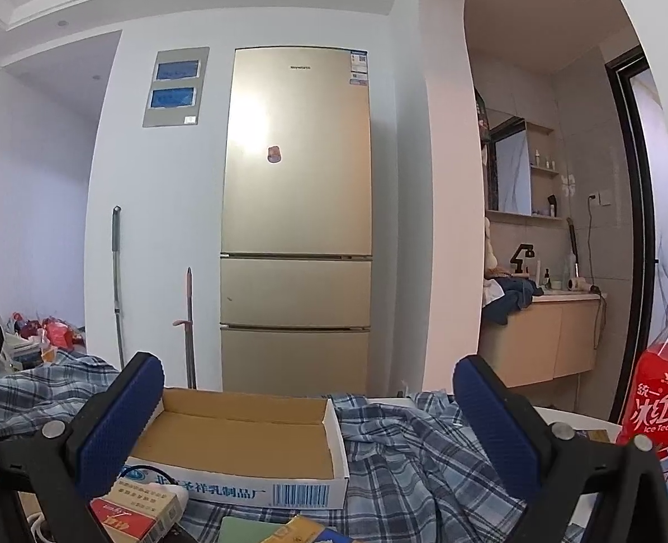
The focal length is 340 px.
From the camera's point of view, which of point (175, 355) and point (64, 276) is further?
point (64, 276)

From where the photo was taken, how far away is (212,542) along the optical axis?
0.198 metres

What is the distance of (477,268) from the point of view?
4.271ft

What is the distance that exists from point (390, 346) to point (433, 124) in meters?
1.089

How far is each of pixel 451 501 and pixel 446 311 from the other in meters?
1.107

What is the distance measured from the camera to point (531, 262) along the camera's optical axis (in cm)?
167.3

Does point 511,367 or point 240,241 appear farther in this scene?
point 511,367

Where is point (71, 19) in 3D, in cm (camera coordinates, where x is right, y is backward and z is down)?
(-165.3, -125.2, -162.1)

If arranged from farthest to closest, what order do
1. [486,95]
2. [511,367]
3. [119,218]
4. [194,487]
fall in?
[486,95]
[119,218]
[511,367]
[194,487]

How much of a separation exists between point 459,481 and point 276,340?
3.088ft

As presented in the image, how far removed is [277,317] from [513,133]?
1.771 metres

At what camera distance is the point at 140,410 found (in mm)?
81

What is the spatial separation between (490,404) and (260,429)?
15.23 inches

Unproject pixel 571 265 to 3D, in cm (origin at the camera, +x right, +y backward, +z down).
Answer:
(138.5, -165.5, -1.8)

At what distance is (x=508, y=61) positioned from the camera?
68.81 inches

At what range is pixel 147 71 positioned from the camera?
59.58 inches

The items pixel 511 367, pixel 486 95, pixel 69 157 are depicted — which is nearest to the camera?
pixel 511 367

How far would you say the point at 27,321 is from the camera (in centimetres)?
206.0

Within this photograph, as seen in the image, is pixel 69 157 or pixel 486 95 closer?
pixel 486 95

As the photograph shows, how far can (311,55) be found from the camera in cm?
112.3

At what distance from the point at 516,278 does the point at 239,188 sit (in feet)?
3.872

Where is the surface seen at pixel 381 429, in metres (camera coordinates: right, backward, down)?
(0.062, -0.397, 0.198)

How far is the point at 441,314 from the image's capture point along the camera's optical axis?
4.244ft
